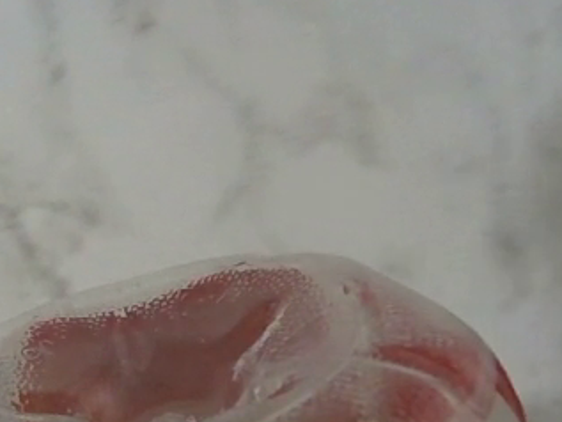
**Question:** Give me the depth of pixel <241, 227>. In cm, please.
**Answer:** 17.0 cm

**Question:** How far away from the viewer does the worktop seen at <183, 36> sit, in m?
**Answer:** 0.162 m

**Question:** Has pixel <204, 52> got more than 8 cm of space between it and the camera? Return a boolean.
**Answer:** true

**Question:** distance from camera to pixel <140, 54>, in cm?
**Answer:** 15.8 cm

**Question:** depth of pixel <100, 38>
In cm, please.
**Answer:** 15.4 cm

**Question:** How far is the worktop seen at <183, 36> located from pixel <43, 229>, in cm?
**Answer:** 5.5 cm

